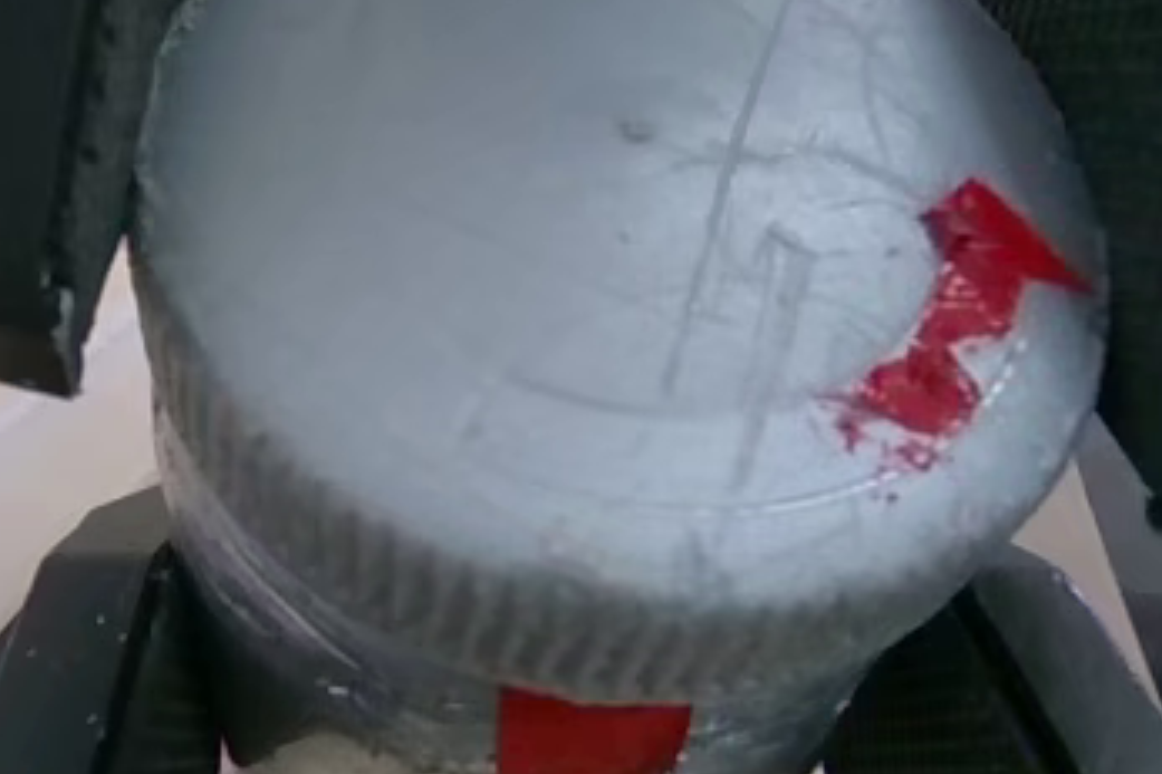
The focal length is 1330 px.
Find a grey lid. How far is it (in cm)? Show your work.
Position in the image: (560, 132)
Opposite edges: (138, 263), (1100, 263)
Size in pixels = 1100 - 138 = 962 px
True size ≈ 4.4 cm
Distance from the camera = focal length * true size / size in pixels = 1330 * 4.4 / 962 = 6.1 cm
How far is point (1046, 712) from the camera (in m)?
0.07
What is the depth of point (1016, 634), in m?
0.07
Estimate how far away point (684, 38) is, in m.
0.06
